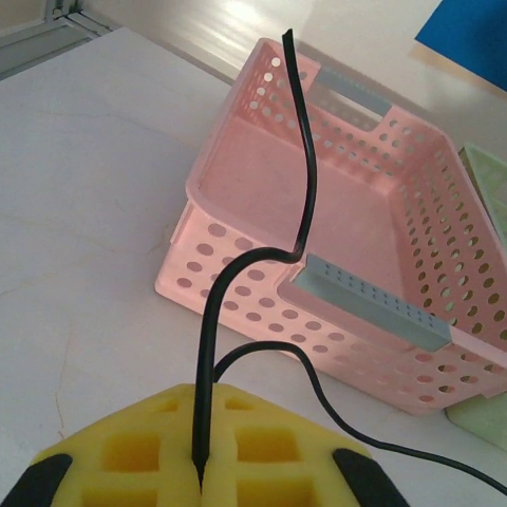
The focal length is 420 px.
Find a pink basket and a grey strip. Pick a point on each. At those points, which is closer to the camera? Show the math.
Pink basket: at (402, 232), depth ≈ 38.9 cm
Grey strip: at (325, 280), depth ≈ 18.8 cm
Depths: 18.8 < 38.9
Closer to the camera: grey strip
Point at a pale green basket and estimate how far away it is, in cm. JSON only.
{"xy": [502, 419], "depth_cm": 25.1}
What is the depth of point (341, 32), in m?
0.460
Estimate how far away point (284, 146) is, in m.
0.435
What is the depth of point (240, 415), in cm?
7.6
